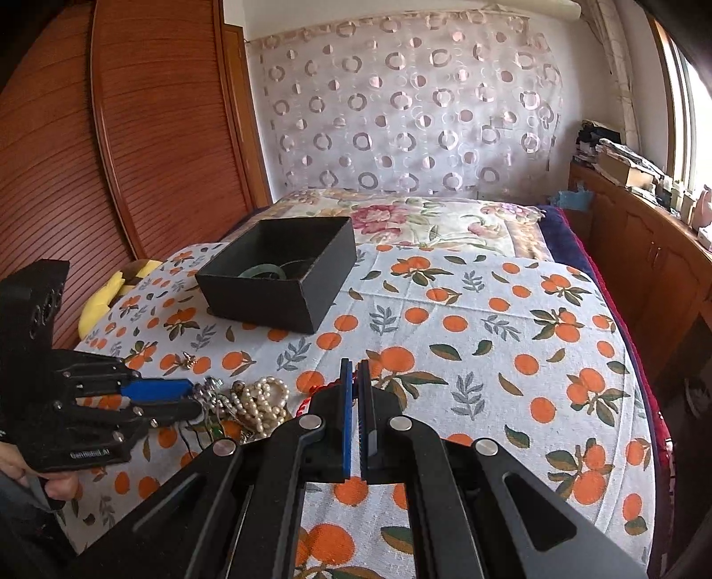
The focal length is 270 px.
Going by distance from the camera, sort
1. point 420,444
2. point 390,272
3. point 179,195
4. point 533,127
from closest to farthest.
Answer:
point 420,444 → point 390,272 → point 179,195 → point 533,127

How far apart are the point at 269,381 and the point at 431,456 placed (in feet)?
0.525

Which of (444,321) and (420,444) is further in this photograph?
(444,321)

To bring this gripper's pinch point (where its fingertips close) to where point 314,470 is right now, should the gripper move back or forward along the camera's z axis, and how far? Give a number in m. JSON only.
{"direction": "back", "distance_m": 0.062}

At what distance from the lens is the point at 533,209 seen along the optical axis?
1078mm

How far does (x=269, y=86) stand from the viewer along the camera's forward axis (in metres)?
1.667

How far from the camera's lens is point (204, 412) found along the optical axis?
0.166 meters

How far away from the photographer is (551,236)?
887mm

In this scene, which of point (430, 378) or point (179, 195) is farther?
point (179, 195)

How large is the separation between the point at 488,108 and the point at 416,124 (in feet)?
1.818

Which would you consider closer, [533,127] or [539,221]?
[539,221]

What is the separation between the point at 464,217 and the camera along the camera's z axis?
1.062 metres

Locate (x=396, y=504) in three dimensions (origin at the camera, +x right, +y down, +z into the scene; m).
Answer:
(0.023, 0.113, 0.120)

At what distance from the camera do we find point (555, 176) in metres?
1.470

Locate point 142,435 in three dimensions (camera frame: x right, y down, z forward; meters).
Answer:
(-0.133, 0.085, 0.117)

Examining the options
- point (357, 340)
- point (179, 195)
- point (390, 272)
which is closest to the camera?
point (357, 340)

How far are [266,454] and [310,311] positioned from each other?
6.43 inches

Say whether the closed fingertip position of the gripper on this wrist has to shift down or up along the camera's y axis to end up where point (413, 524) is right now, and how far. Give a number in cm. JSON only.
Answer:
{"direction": "down", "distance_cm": 1.7}

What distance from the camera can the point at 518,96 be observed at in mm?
1233

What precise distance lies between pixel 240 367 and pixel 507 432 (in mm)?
211

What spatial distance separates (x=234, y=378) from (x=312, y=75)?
2.253 meters

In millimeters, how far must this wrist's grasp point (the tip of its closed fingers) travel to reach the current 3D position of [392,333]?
103

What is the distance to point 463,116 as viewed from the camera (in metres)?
1.491

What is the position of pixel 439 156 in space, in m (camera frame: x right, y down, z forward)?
(0.620, -1.048, 1.746)

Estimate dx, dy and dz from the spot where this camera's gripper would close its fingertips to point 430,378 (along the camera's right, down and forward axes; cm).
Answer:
(5.4, 2.0, 5.7)

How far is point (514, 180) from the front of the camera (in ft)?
5.316

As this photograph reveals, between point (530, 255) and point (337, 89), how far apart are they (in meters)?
1.788
